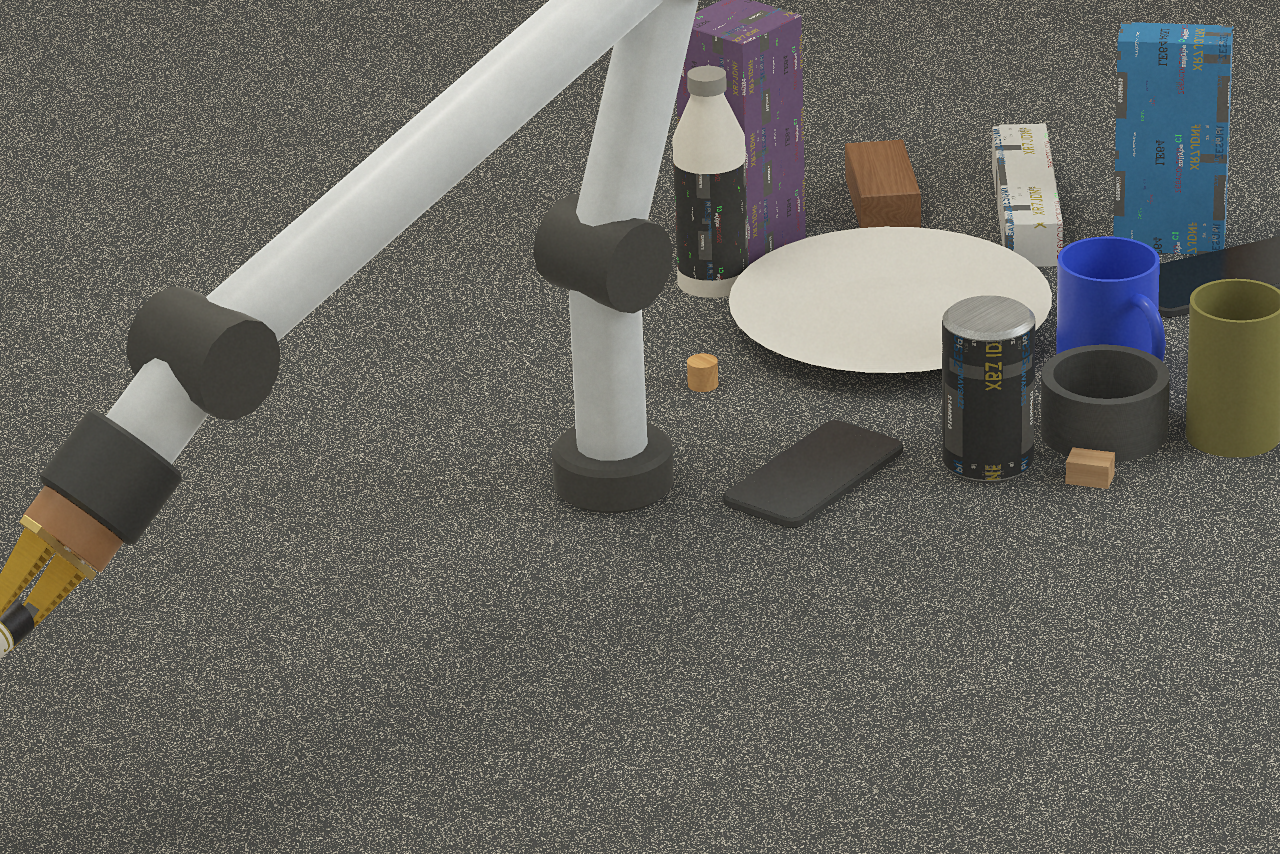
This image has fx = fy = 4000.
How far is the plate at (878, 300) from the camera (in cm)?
308.1
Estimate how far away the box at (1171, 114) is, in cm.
328.4
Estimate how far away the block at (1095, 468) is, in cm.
291.7
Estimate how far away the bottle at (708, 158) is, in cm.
322.1
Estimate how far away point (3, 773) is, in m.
2.59
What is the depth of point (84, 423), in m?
2.50
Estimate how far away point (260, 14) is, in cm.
369.0
